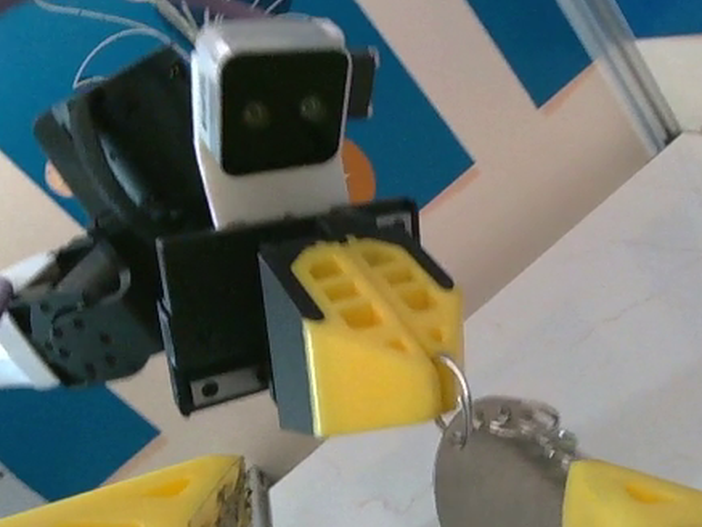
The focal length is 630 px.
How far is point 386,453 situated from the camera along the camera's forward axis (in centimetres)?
70.4

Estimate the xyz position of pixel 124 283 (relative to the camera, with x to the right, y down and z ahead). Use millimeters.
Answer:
(-102, 9, 295)

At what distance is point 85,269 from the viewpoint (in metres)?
0.310

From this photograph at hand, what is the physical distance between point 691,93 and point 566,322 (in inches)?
13.51

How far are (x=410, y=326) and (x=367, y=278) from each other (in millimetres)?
23

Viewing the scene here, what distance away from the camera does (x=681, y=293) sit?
57.7cm

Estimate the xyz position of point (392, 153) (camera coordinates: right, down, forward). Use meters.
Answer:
(0.053, -0.138, 0.793)

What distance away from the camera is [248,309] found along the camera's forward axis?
216 mm

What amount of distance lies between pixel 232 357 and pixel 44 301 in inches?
5.32

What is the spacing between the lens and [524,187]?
2.746 feet

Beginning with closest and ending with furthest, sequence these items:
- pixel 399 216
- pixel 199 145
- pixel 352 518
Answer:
pixel 199 145, pixel 399 216, pixel 352 518

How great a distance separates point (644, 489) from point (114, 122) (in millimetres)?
240

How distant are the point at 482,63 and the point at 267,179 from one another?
63.8 centimetres

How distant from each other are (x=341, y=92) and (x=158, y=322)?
153 mm

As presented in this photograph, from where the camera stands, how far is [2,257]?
74.5cm

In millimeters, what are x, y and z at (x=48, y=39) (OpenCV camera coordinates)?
(-321, -239, 693)

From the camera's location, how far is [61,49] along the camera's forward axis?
697 mm

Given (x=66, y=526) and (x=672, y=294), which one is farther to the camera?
(x=672, y=294)

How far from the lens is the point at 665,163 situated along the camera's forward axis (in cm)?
76.1

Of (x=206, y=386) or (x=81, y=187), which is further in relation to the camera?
(x=81, y=187)

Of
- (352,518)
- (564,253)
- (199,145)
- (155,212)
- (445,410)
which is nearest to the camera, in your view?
(445,410)

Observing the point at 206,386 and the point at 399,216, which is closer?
the point at 206,386

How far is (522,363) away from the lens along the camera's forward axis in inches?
25.95
